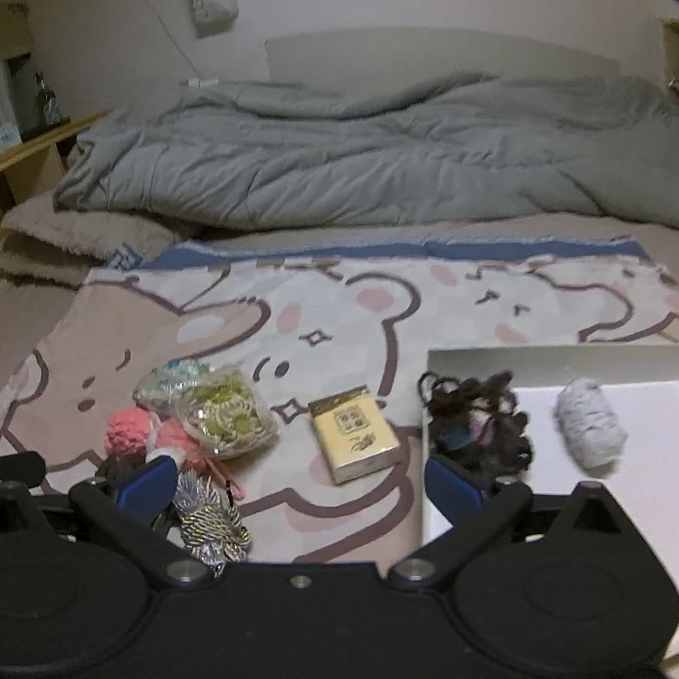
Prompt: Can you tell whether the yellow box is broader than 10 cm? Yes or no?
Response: no

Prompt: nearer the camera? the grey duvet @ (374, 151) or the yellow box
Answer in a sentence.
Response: From the camera's viewpoint, the closer of the grey duvet and the yellow box is the yellow box.

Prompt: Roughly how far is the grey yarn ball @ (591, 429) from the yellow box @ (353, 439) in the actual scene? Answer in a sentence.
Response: As the crow flies, the grey yarn ball to the yellow box is 19 cm.

